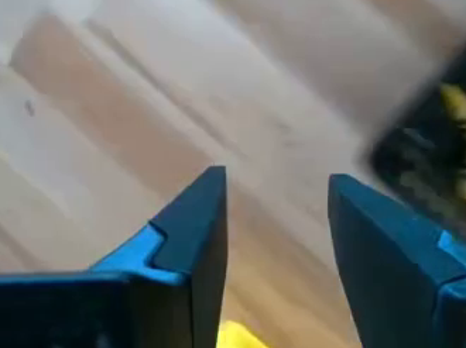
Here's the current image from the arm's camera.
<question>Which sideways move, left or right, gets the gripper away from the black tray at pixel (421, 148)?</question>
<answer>left</answer>
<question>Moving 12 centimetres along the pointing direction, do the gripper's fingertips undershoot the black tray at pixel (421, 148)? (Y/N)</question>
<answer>N</answer>
